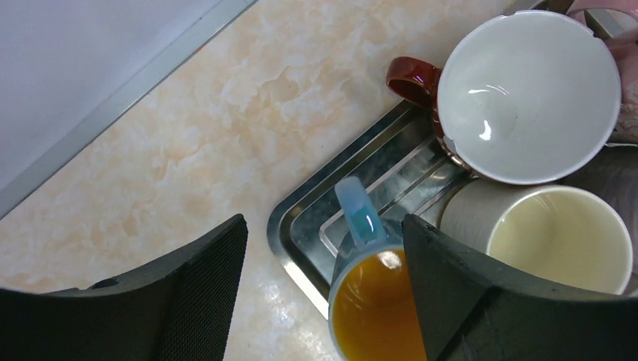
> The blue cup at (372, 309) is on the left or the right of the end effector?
Right.
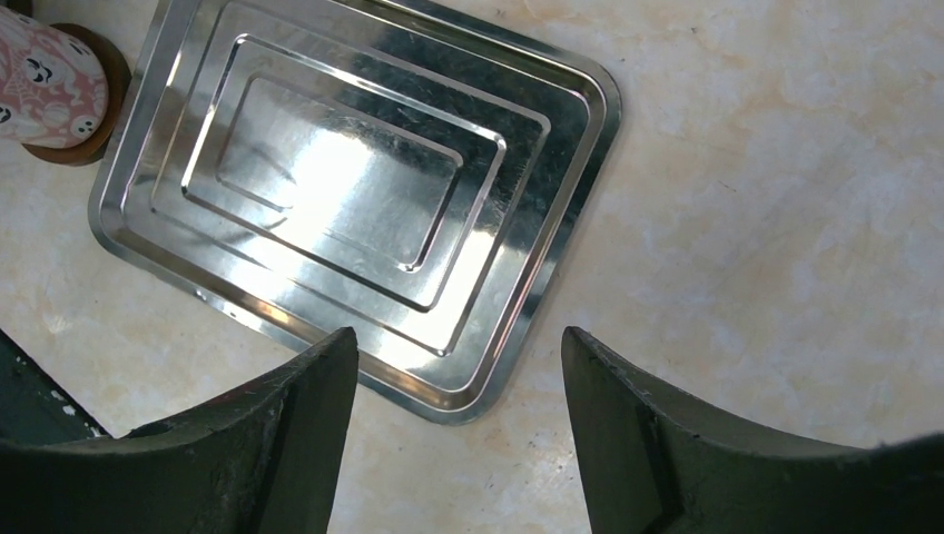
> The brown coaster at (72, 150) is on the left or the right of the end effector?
Left.
